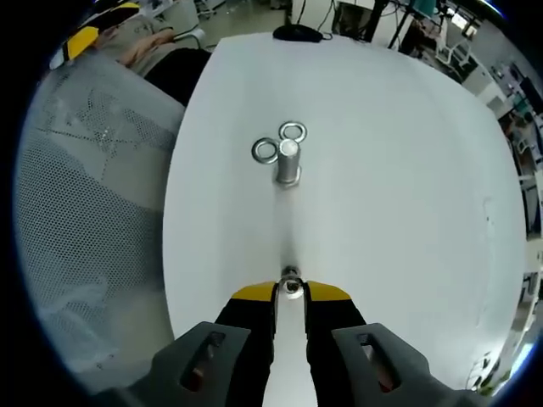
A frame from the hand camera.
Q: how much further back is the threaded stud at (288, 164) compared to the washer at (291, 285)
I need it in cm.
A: 3.5
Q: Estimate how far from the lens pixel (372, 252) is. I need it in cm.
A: 17.9
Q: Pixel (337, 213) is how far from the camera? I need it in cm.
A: 18.9
